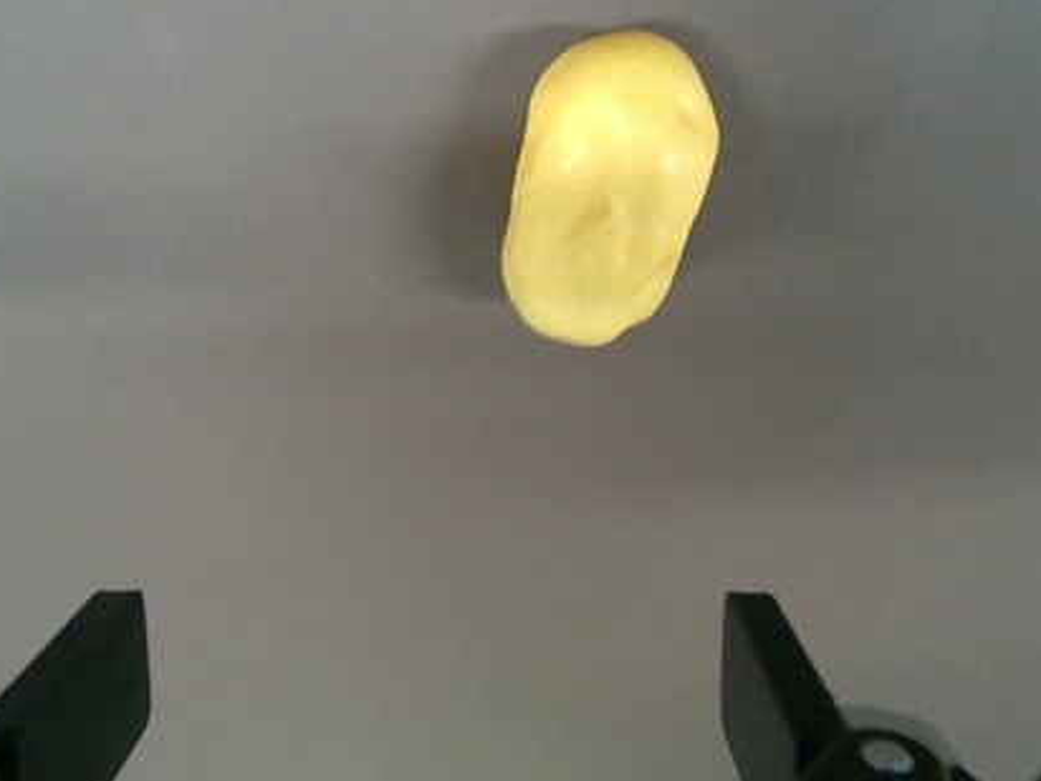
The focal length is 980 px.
Question: check: width of the potato < 7 centimeters? Format: JSON
Answer: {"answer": true}

Question: What would a ruler say the potato is, lengthwise? (in cm) Format: JSON
Answer: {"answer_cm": 9}

Question: What's the camera's distance to the plain brownish-grey bench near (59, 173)? (in cm) Format: JSON
Answer: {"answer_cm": 31}

